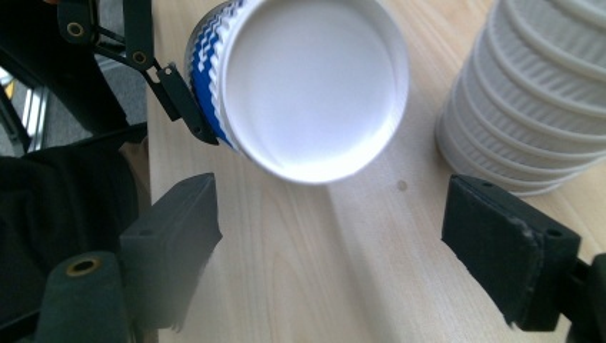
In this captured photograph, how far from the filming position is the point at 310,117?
0.329ft

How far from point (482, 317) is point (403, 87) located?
0.396 feet

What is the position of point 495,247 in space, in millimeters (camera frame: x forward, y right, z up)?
(79, 49, -20)

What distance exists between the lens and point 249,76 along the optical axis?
0.309 ft

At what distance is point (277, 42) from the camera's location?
93mm

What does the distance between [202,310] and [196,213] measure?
0.105 meters

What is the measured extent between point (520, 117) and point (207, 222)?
0.412 ft

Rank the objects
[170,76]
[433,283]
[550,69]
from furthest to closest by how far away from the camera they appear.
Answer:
[433,283] > [170,76] > [550,69]

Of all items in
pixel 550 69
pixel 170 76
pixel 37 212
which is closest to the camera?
pixel 550 69

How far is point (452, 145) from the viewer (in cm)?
17.3

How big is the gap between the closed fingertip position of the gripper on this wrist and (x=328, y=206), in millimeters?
70

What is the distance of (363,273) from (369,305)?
0.050ft

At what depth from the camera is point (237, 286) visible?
0.166 m

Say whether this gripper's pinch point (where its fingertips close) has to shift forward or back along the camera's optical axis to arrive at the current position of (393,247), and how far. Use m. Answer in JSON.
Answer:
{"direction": "forward", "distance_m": 0.054}

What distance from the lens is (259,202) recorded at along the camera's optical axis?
0.186 m

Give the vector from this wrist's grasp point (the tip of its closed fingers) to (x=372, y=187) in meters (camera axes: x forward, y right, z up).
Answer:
(0.070, 0.032, -0.003)

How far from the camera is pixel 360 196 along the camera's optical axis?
0.181 metres

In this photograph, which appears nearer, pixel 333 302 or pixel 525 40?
pixel 525 40

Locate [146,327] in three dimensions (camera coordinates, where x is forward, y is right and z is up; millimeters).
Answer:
(67, -34, -34)

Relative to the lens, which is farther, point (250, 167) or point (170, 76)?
point (250, 167)

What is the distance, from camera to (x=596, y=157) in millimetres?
134

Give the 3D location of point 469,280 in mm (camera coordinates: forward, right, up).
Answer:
(155, 84, -55)

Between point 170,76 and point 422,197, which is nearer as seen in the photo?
point 170,76

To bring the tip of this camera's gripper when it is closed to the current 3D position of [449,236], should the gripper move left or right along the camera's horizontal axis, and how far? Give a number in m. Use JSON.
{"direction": "right", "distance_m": 0.038}

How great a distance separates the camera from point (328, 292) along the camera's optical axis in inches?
6.30

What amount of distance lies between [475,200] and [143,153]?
300 mm

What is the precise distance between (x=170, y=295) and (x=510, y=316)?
0.259 feet
